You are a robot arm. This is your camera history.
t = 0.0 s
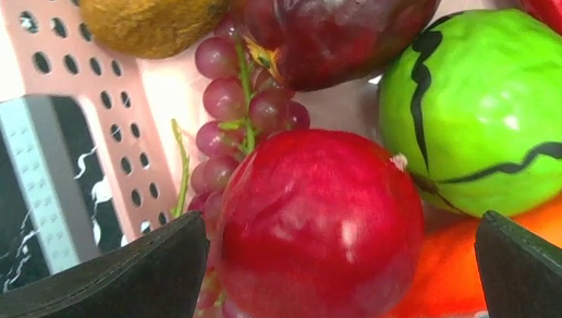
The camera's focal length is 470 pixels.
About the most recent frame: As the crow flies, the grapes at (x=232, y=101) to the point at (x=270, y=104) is 17 mm.
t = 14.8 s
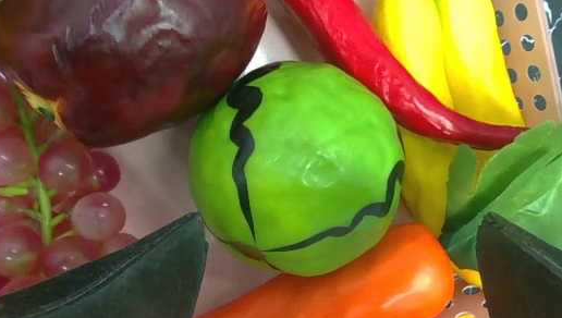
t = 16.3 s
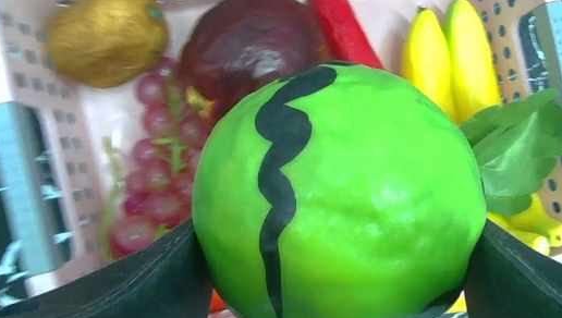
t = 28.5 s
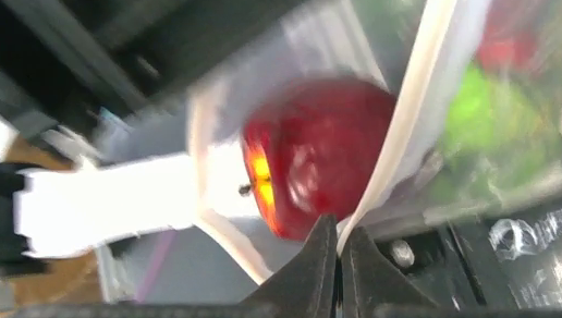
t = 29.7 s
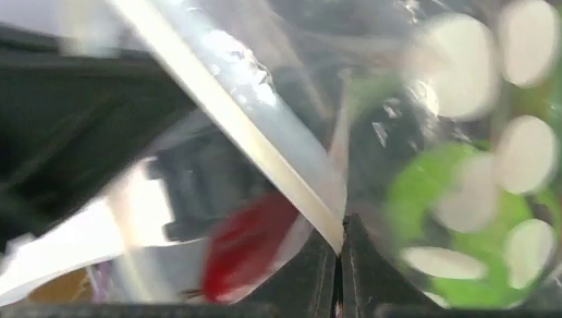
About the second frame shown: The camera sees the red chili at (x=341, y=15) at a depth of 185 mm.
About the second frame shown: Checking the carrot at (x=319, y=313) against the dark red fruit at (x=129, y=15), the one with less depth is the dark red fruit.
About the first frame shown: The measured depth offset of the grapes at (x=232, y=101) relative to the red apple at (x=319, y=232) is 75 mm.
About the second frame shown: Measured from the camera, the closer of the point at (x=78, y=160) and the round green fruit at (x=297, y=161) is the round green fruit at (x=297, y=161).
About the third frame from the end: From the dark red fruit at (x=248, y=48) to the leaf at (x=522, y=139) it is 156 mm.
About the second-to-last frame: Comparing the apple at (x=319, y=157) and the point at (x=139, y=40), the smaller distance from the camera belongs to the point at (x=139, y=40).
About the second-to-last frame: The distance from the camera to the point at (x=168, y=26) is 134 mm.
